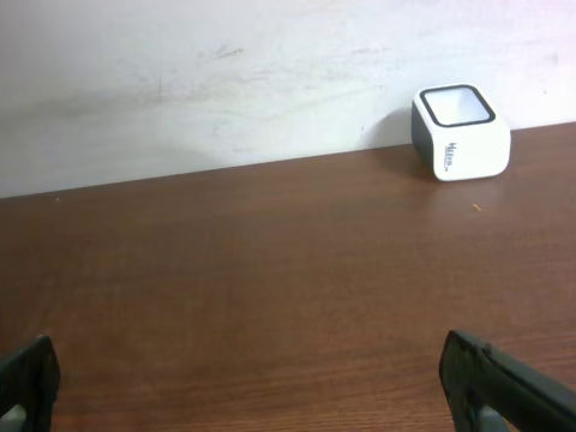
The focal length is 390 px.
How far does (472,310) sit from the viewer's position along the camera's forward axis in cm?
32.6

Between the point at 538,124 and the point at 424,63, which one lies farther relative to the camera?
the point at 538,124

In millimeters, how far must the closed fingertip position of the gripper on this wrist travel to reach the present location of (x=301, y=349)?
222

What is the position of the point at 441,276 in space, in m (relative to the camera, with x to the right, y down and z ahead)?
(0.136, 0.054, 0.362)

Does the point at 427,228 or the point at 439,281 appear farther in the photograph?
the point at 427,228

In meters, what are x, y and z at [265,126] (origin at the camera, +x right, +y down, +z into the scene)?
(-0.036, -0.138, 0.601)

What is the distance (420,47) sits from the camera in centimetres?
55.9

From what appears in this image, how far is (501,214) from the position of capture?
439 mm

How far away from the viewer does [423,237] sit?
0.416 metres

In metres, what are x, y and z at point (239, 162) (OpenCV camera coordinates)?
(-0.080, -0.087, 0.628)

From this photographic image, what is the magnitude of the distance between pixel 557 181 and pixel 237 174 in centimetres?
41.0

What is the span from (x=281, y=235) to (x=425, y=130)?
238 millimetres

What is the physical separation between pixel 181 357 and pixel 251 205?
0.795 ft

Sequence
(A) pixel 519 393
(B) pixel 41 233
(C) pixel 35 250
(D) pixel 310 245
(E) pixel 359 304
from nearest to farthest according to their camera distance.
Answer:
(A) pixel 519 393
(E) pixel 359 304
(D) pixel 310 245
(C) pixel 35 250
(B) pixel 41 233

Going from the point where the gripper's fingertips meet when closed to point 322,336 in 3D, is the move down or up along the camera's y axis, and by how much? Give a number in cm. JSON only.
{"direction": "down", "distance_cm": 6.2}

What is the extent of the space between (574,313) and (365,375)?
170 mm

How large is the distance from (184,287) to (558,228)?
0.375m

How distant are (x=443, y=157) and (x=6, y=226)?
60.5 cm

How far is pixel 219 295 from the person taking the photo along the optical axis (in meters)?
0.365

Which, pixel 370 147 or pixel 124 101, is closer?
pixel 124 101

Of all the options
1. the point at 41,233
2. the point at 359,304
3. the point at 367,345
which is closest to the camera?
the point at 367,345

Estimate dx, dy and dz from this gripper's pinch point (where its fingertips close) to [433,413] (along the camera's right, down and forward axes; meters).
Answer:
(0.102, 0.091, 0.160)

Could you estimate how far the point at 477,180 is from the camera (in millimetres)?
506

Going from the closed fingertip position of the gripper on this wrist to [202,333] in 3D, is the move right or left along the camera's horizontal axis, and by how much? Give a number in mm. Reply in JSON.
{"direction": "left", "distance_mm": 64}

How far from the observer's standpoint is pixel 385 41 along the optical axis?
55.0 cm

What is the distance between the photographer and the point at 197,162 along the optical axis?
0.623 meters

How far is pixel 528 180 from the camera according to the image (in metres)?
0.494
